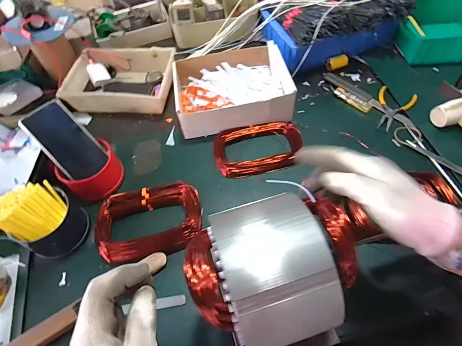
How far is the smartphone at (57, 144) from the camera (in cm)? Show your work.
Edge pixels: (36, 110), (96, 173)
Real span across the view ~ 15.9 cm
Apparent span = sqrt((96 - 36)**2 + (173 - 110)**2) = 87 px
Focal length ~ 290 px
Depth = focal length * real span / apparent span = 290 * 15.9 / 87 = 53.0 cm
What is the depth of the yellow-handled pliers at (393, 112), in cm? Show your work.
Edge pixels: (386, 86), (386, 131)
Real span across the view ~ 9.6 cm
Apparent span = 131 - 86 = 45 px
Depth = focal length * real span / apparent span = 290 * 9.6 / 45 = 61.9 cm
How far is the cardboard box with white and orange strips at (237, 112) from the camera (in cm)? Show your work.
Edge pixels: (174, 102), (293, 80)
Real span across the view ~ 26.5 cm
Apparent span = sqrt((293 - 174)**2 + (102 - 80)**2) = 121 px
Depth = focal length * real span / apparent span = 290 * 26.5 / 121 = 63.5 cm
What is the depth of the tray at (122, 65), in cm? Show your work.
Edge pixels: (62, 81), (172, 83)
Real span across the view ~ 26.2 cm
Apparent span = sqrt((172 - 62)**2 + (83 - 81)**2) = 110 px
Depth = focal length * real span / apparent span = 290 * 26.2 / 110 = 69.1 cm
